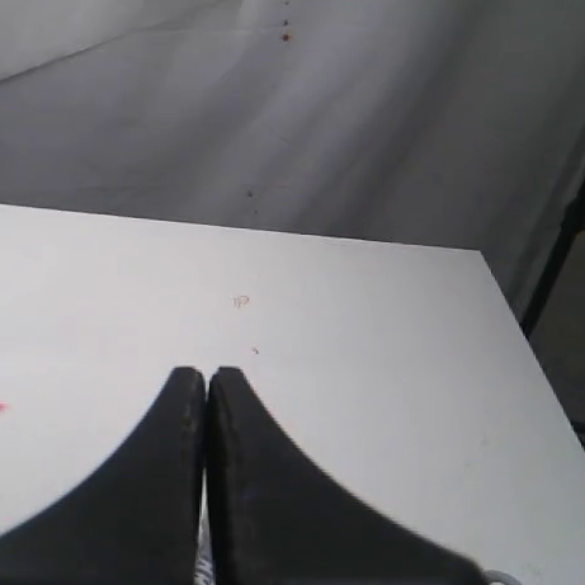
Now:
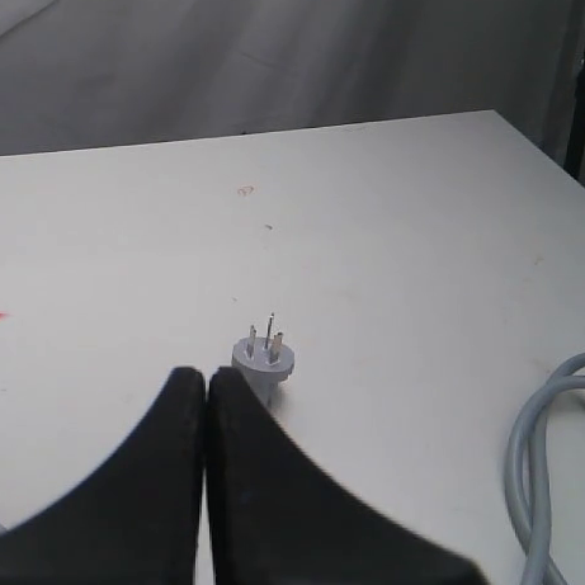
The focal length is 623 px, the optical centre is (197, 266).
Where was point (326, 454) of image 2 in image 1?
out of view
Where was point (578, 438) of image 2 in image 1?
out of view
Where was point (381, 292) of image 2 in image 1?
[342, 448]
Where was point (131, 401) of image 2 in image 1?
hidden
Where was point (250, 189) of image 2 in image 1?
[245, 300]
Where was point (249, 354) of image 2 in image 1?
hidden
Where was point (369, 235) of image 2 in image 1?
[343, 379]
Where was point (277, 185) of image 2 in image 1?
[270, 301]
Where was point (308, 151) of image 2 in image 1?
[305, 265]
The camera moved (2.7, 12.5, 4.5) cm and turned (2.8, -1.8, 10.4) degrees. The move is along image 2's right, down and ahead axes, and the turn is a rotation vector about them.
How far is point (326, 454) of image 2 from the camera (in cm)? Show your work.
Match in image 1: out of view, so can't triangulate
Depth by eye: about 33.2 cm
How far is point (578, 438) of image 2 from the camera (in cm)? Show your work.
Match in image 1: out of view, so can't triangulate
Depth by eye: about 32.8 cm
